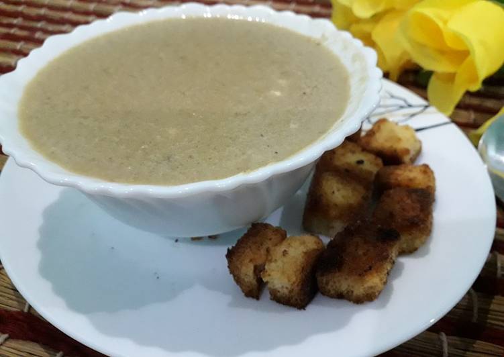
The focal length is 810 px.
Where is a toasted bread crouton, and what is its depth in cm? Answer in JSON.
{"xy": [358, 262], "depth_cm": 23.8}
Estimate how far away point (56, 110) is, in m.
0.26
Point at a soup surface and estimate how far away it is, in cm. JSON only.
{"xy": [182, 101], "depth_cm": 26.1}
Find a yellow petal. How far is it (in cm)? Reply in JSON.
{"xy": [429, 41], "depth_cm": 31.7}
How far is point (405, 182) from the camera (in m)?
0.27
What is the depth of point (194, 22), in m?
0.31
